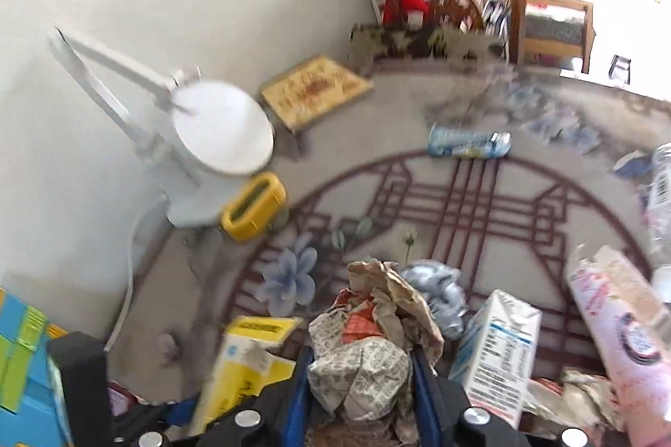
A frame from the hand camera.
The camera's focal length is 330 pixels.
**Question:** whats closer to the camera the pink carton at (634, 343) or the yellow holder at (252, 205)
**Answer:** the pink carton

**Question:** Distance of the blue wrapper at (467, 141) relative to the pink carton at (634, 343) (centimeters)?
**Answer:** about 26.6 cm

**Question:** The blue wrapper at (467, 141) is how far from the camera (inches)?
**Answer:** about 13.2 in

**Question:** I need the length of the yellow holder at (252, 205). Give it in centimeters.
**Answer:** about 8.8 cm

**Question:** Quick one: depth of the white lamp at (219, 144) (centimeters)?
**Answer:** about 37.8 cm

